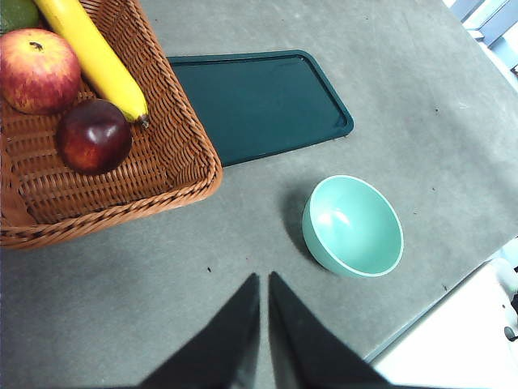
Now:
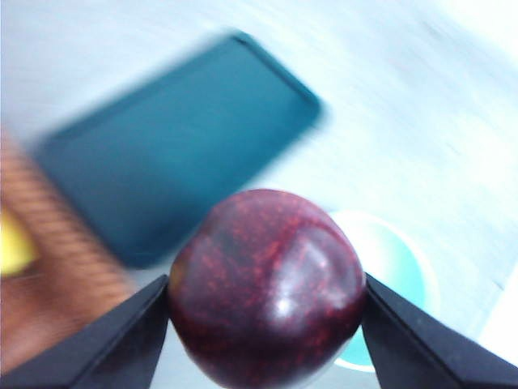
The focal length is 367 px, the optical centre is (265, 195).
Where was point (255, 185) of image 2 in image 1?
[296, 154]
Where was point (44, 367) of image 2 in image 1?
on the gripper
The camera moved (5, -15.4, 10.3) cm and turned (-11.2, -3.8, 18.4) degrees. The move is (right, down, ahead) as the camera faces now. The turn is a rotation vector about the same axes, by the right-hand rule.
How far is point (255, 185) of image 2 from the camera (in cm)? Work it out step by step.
Same point in image 1: (296, 154)
Lens distortion: small
Without the rotation = (296, 154) rotated by (11.2, 3.8, -18.4) degrees = (295, 67)
Shift in y = 67 - 185 = -118 px
Pixels from centre = 67 - 195 = -128 px
Depth = (focal length * move down - pixels from centre * move ahead) / shift = (367 * (-15.4) - (-128) * 10.3) / (-118) = (-5651.8 - (-1318.4)) / (-118) = -4333.4 / (-118) = 36.7 cm
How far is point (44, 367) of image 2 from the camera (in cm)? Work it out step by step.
Same point in image 1: it moves with the camera, so can't triangulate
Depth by eye: about 7.3 cm
